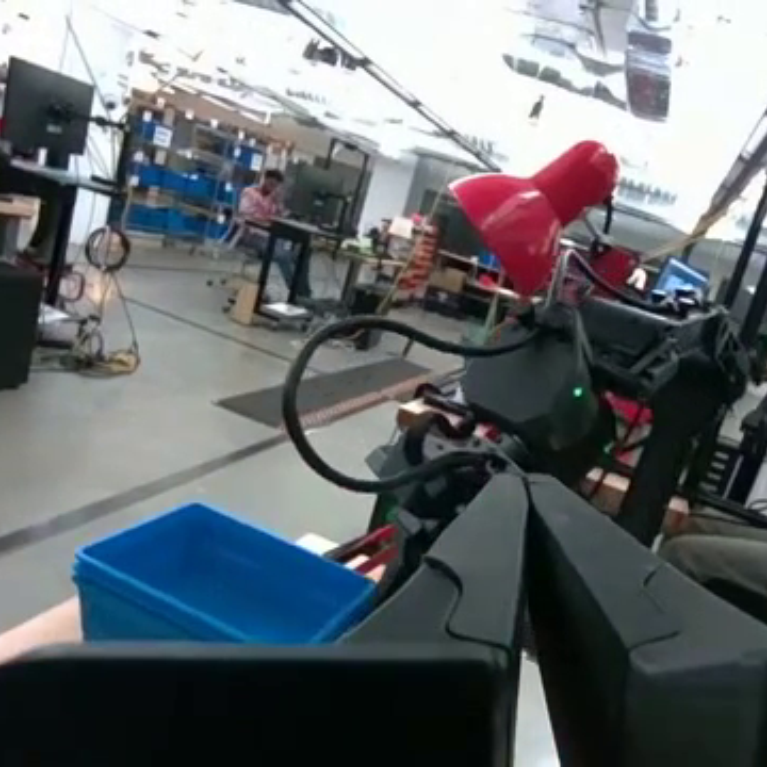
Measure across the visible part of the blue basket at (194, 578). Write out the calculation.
True size ~ 17.4 cm
Edge pixels: (75, 570), (360, 576)
Size in pixels = sqrt((360 - 75)**2 + (576 - 570)**2) = 285 px
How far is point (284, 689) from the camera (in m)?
0.034
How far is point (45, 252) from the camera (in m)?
3.827
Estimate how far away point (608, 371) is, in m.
0.403
